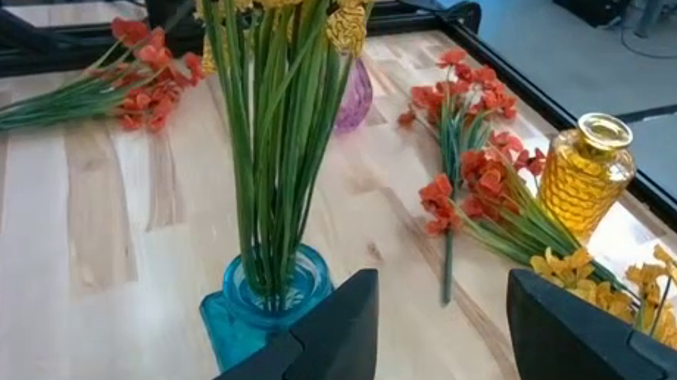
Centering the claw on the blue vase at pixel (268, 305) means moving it 73 mm left and 57 mm down.
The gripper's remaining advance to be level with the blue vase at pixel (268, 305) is 87 mm.
